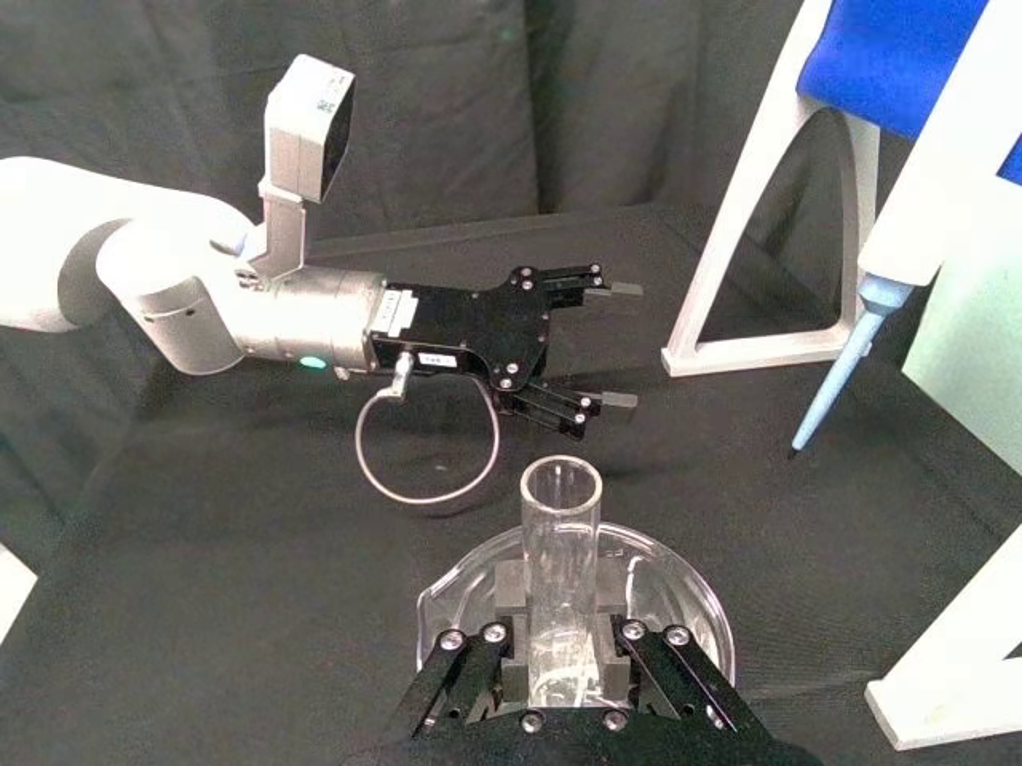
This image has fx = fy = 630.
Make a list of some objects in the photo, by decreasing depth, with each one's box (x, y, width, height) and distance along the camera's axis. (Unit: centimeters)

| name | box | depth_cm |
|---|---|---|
| pale green panel | [904, 235, 118, 237] | 73.8 |
| white stand | [661, 0, 219, 377] | 38.6 |
| white stand | [866, 527, 156, 223] | 24.7 |

